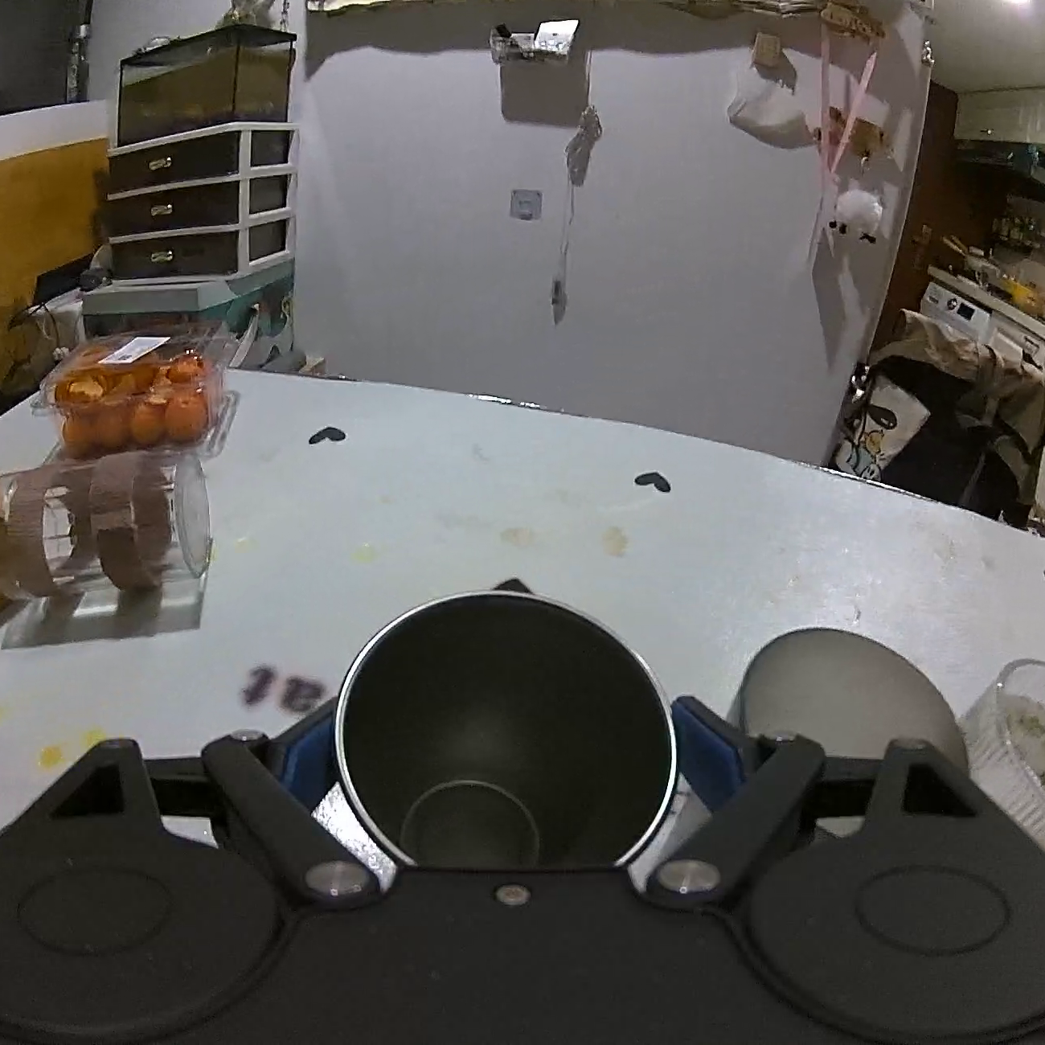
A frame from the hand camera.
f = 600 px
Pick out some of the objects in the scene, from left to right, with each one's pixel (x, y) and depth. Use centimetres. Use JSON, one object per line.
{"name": "plastic tomato container", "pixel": [162, 388], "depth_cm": 40.8}
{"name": "black drawer cabinet", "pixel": [215, 254], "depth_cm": 84.8}
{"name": "black drawer cabinet", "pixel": [218, 155], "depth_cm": 74.0}
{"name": "black drawer cabinet", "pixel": [218, 204], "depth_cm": 79.6}
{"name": "gray cup", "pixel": [497, 730], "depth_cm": 15.9}
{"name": "white plastic bag", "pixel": [762, 105], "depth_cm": 71.7}
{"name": "white washing machine", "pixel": [964, 317], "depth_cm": 190.0}

